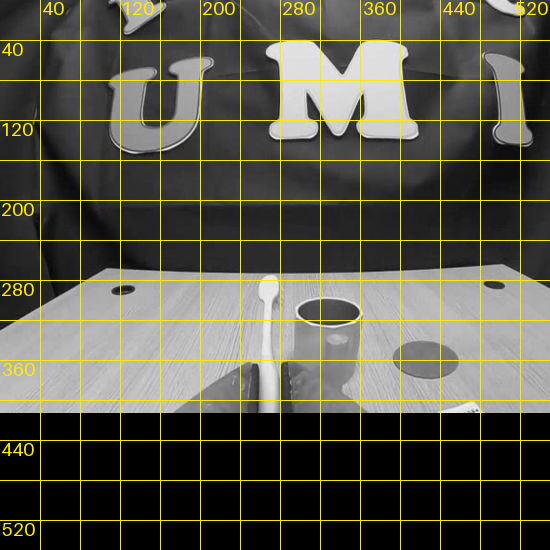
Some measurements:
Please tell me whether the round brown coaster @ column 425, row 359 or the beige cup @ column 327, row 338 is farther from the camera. The round brown coaster.
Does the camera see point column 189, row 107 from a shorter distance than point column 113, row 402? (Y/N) N.
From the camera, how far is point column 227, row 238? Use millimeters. 678 millimetres.
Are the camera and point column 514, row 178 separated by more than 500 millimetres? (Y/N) Y.
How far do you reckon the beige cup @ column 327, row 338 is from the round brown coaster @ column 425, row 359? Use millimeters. 166 millimetres.
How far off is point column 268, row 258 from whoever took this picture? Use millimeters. 678 millimetres.
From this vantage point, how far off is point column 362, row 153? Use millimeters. 644 millimetres.
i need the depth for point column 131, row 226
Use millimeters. 697 millimetres.
